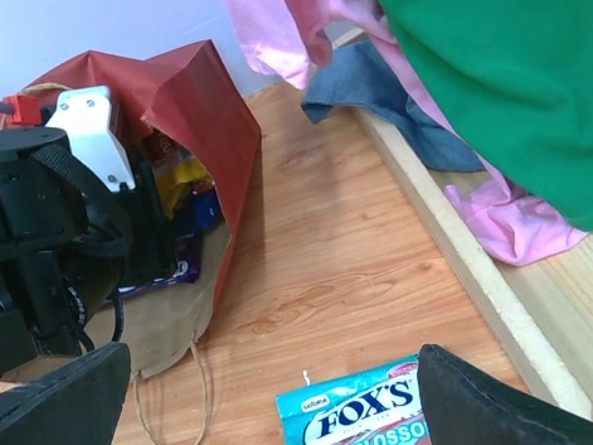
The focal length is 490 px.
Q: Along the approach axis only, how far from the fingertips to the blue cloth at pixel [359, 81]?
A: Roughly 0.363 meters.
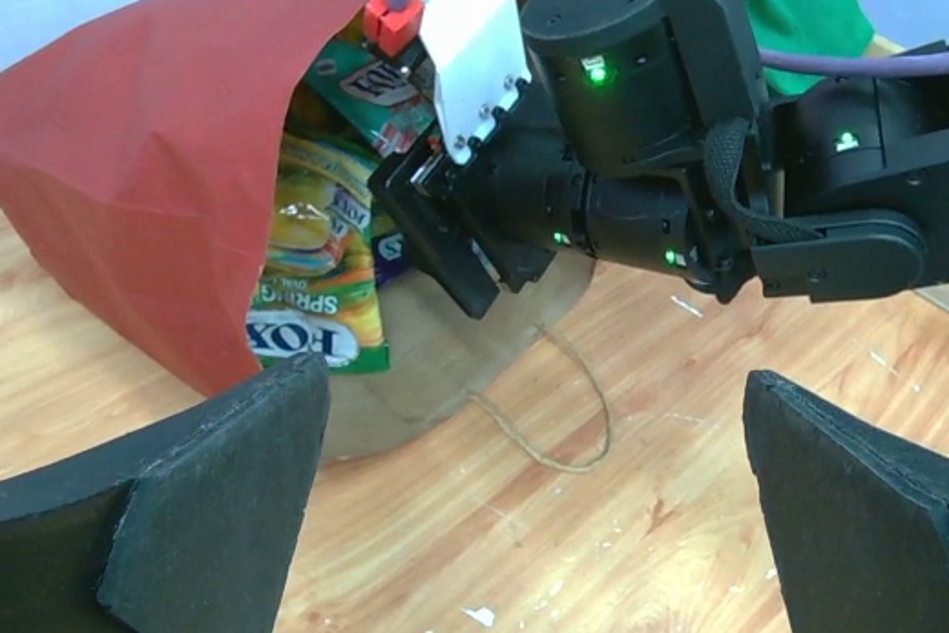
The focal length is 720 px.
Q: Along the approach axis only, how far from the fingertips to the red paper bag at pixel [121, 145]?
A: Roughly 0.154 meters.
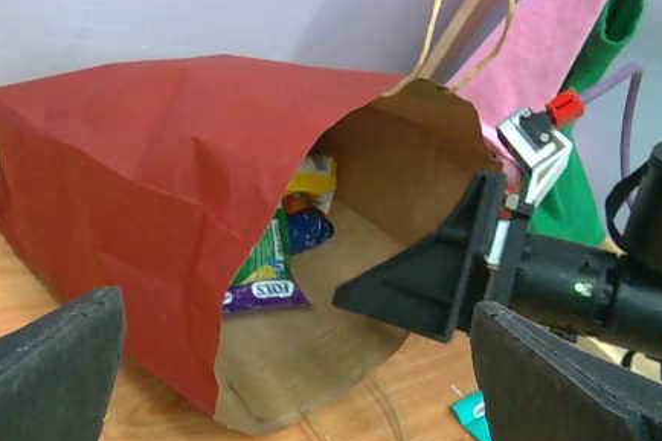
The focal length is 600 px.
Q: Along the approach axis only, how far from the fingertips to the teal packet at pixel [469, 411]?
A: Roughly 0.141 meters.
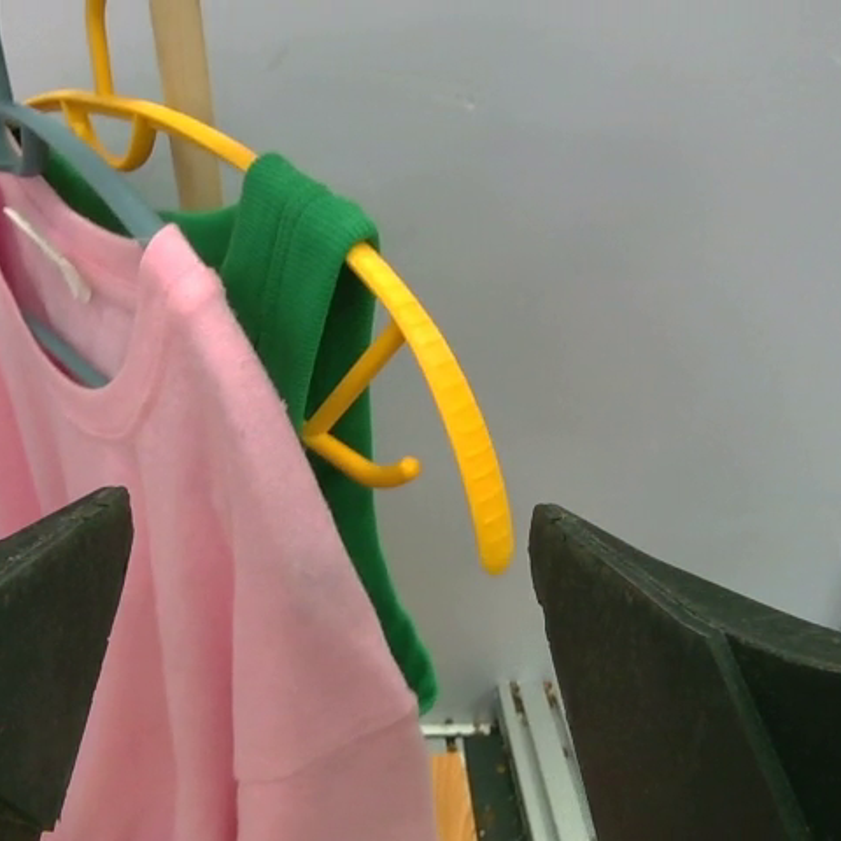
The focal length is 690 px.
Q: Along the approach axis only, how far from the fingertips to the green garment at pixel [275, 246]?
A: Roughly 0.080 meters.
